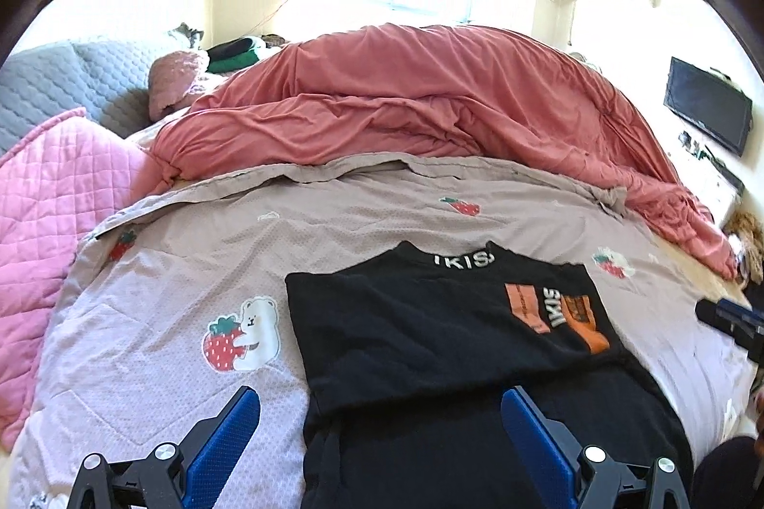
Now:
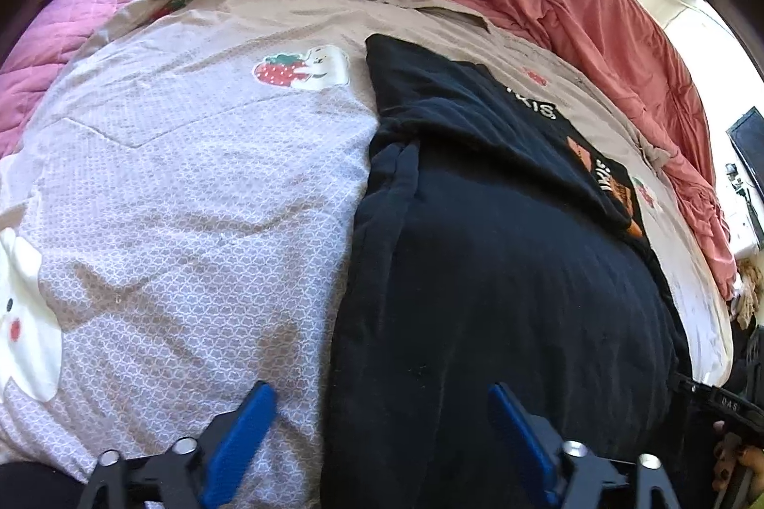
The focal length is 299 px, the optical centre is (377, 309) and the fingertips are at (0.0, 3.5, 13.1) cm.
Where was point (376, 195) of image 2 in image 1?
[309, 496]
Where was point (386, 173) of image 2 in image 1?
[314, 473]
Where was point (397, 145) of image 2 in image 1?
[321, 434]
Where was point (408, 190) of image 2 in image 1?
[330, 490]
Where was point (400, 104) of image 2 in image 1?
[321, 375]
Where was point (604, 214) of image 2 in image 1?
[554, 372]
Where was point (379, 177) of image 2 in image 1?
[309, 478]
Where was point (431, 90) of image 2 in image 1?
[346, 342]
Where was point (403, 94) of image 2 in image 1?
[322, 358]
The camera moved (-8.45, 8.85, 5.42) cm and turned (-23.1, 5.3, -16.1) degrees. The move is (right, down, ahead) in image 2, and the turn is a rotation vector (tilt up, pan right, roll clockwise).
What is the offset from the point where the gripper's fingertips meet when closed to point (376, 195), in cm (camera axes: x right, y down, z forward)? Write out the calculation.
Match in image 1: (309, 496)
Lens distortion: too large to triangulate
Depth ≈ 14.0 cm
Right of the camera ≈ -0.1 cm
Down from the camera ≈ -5.6 cm
From the fingertips = (right, down, depth) − fingertips = (-0.1, -5.6, 14.0) − (0.0, 3.5, 13.1) = (-0.1, -9.1, 0.9) cm
Between the fingers? no
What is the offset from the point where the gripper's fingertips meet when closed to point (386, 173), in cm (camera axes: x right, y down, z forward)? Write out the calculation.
Match in image 1: (314, 473)
Lens distortion: too large to triangulate
Depth ≈ 14.5 cm
Right of the camera ≈ 0.5 cm
Down from the camera ≈ -7.1 cm
From the fingertips = (right, down, depth) − fingertips = (0.5, -7.1, 14.5) − (0.0, 3.5, 13.1) = (0.5, -10.6, 1.4) cm
Between the fingers? no
